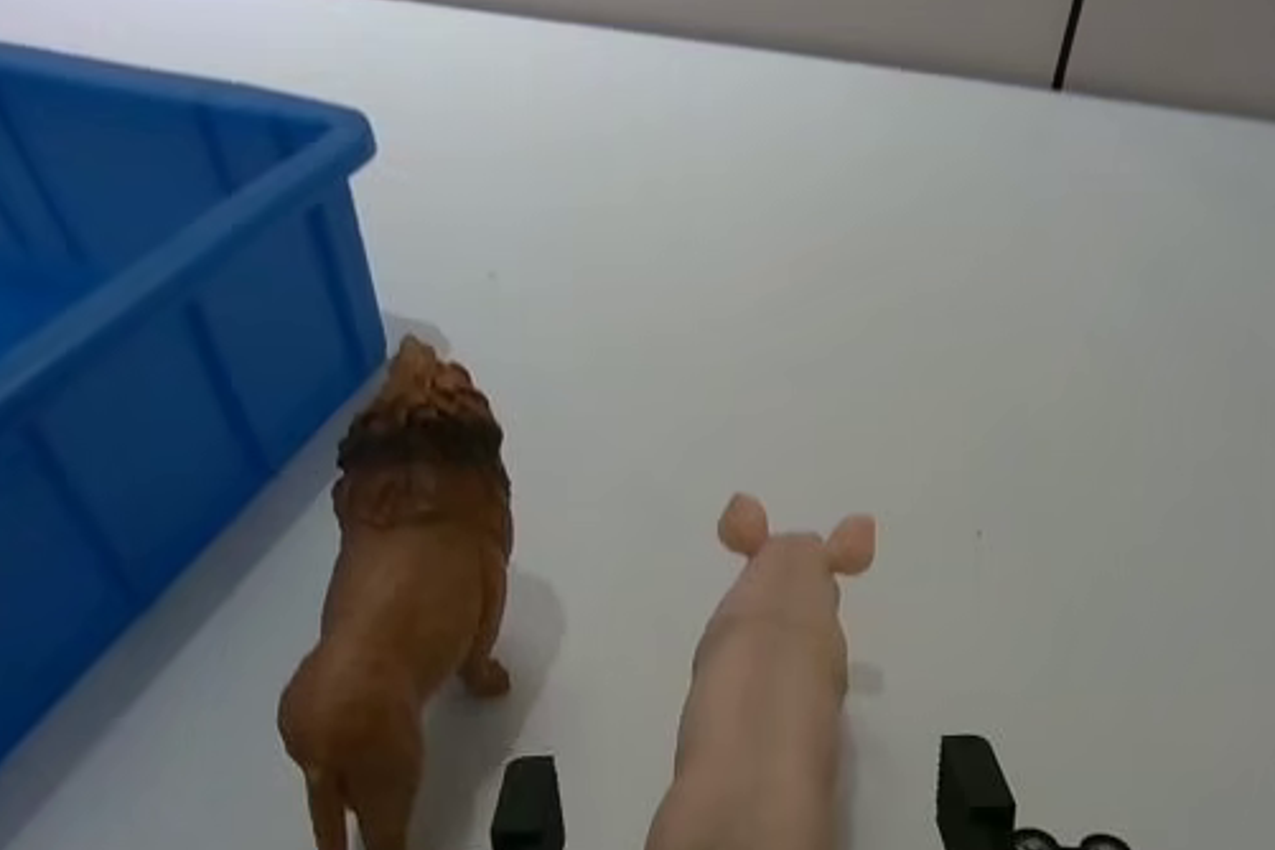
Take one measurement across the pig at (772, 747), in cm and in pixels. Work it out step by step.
Physical span ≈ 2.6 cm
Opposite edges: (681, 736), (837, 755)
Span in pixels = sqrt((837 - 681)^2 + (755 - 736)^2) = 157 px
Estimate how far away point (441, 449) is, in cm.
19.0
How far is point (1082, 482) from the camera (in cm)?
27.3
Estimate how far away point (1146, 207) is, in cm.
37.6
